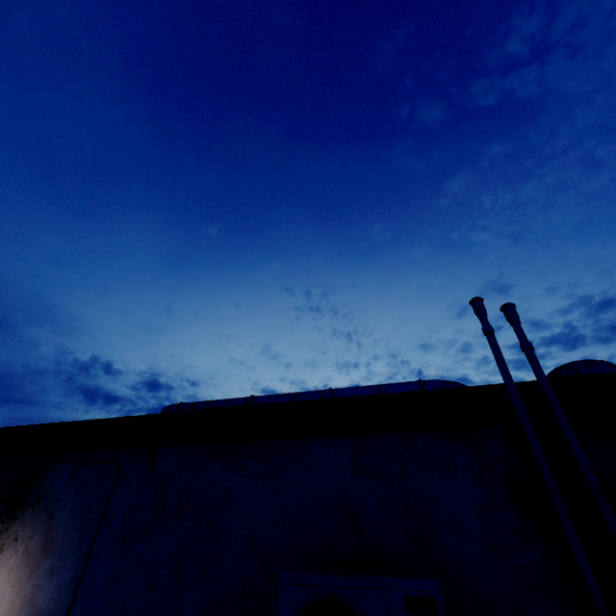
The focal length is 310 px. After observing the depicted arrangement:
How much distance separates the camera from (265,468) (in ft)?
7.56

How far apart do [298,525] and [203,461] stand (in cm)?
91

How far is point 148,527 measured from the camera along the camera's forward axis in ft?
7.47

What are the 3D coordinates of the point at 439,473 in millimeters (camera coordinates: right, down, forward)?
(850, 1068, 1993)

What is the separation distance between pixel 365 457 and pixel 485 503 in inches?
29.3

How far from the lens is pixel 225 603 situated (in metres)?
1.89

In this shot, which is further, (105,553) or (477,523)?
(105,553)

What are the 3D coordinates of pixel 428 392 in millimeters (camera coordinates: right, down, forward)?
(874, 609, 2229)

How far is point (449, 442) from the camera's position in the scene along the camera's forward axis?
2.08 meters

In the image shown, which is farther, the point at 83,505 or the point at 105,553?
the point at 83,505

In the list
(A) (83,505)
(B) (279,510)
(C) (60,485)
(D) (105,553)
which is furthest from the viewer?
(C) (60,485)

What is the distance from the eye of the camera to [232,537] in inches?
82.4

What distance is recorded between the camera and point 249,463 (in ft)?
7.73

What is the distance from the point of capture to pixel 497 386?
213 cm

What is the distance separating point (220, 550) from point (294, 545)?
515mm

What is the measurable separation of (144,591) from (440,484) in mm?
2070

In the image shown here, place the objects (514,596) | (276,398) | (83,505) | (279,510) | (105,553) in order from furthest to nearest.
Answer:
(276,398)
(83,505)
(105,553)
(279,510)
(514,596)

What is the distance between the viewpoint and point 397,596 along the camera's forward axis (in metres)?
1.40

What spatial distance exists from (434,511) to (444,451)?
0.36 metres

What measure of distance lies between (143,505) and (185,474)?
1.21 feet

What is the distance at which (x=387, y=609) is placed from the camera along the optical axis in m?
1.39

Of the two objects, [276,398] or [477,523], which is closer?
[477,523]

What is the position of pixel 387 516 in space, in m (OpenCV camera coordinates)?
(0.50, 1.31, 1.93)
